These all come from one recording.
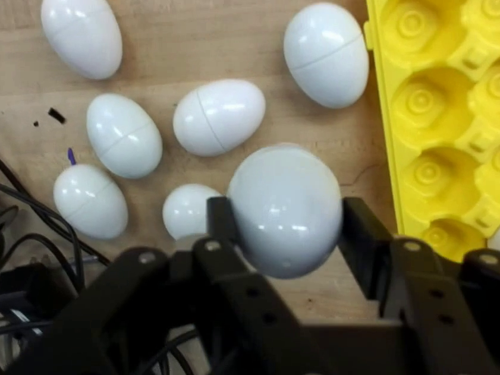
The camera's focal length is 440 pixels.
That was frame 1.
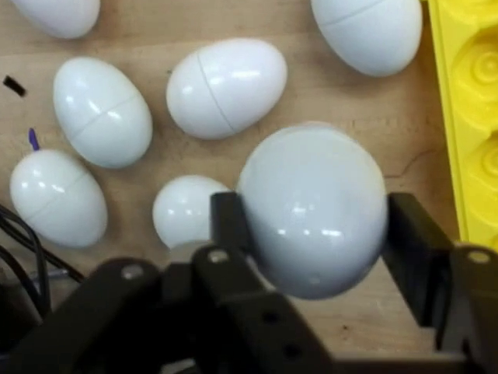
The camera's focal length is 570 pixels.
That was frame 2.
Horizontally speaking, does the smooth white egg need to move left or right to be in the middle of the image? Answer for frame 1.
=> right
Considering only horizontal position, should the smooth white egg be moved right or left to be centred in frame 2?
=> right
